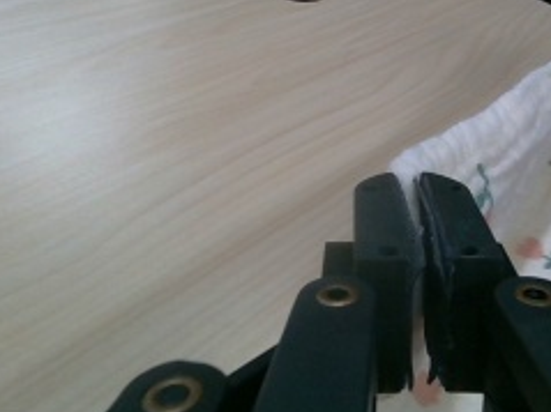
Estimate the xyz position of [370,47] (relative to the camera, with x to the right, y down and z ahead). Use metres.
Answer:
(0.076, -0.128, 0.391)

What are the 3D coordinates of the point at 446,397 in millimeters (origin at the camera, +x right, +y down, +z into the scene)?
(69, 78, 197)

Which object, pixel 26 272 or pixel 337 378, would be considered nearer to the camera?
pixel 337 378

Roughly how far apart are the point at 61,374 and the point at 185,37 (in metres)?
0.25

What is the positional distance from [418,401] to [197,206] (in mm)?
138

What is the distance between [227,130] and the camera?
0.30 metres

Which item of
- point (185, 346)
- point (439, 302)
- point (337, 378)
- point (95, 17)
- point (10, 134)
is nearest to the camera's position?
point (337, 378)

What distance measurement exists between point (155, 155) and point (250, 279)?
9.5 centimetres

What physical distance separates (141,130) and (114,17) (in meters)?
0.13

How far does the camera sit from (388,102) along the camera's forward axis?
1.111 feet

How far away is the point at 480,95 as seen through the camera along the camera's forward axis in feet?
1.17

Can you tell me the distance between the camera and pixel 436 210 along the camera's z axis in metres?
0.09

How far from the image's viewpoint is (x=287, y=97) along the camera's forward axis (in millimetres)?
331

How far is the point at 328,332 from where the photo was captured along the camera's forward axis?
63mm

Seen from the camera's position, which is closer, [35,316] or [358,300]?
[358,300]

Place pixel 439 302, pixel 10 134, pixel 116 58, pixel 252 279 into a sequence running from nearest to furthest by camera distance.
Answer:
pixel 439 302, pixel 252 279, pixel 10 134, pixel 116 58

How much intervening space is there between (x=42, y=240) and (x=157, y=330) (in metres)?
0.07

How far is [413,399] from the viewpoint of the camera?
196 millimetres

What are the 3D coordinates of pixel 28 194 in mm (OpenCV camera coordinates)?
(-113, -6, 256)

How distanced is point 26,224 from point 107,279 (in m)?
0.05

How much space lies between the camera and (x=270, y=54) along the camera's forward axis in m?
0.37

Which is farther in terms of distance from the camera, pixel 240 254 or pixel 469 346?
pixel 240 254

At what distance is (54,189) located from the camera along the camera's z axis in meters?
0.26
